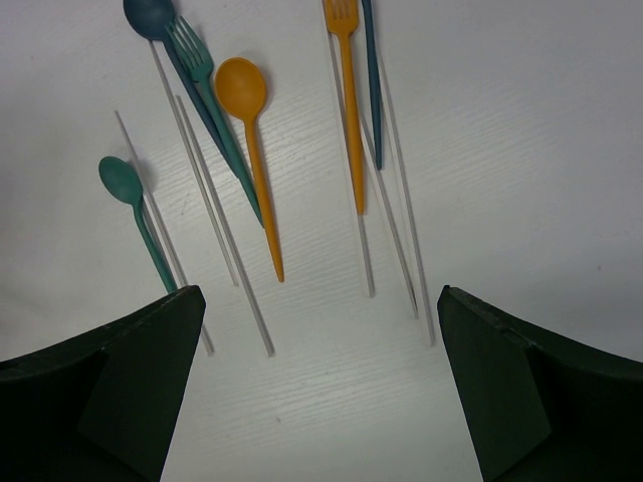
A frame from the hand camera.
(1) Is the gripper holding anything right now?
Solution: No, its two dark fingers are apart with nothing held between them.
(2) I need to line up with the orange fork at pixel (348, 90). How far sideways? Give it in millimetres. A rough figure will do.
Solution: 20 millimetres to the right
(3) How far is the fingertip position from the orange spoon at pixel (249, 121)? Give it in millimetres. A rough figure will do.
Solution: 204 millimetres
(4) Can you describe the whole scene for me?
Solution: Several spoons and forks in orange, green and dark blue lie on a pale surface, along with a number of thin, light-coloured sticks. They are loosely arranged in groups, with some overlapping. Two dark gripper fingers reach in from the bottom corners.
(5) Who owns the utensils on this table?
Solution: I can't tell who owns them from the photo.
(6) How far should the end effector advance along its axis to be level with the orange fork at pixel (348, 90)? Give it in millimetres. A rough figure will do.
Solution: 185 millimetres
